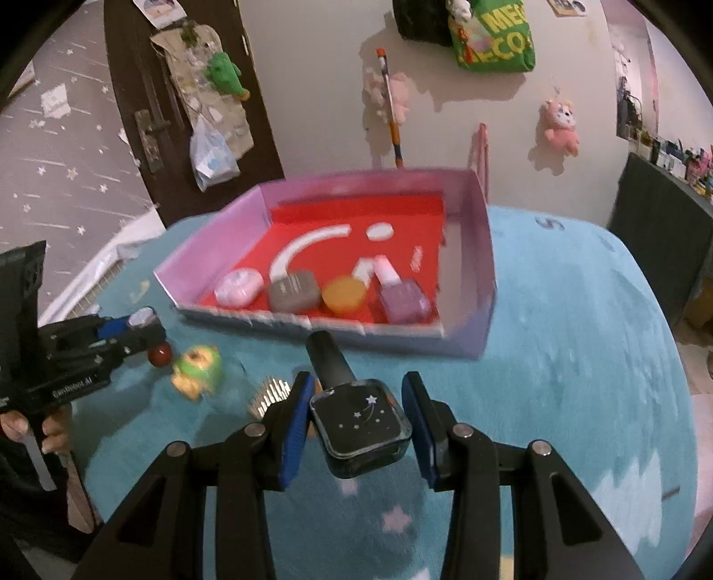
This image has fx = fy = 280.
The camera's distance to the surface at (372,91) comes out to 90 cm.
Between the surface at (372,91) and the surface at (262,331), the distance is 118 cm.
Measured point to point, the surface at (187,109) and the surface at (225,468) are 122 cm apart.
